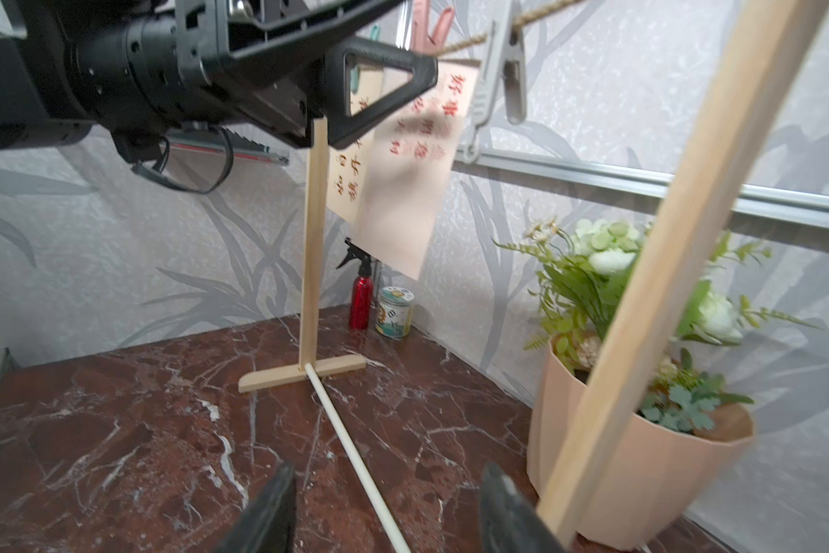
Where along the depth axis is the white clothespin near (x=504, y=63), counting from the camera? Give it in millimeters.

184mm

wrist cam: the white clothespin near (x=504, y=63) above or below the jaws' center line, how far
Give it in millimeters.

111mm up

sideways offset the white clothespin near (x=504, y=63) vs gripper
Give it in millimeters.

65mm right

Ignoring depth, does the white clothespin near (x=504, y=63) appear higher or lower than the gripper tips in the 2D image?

higher

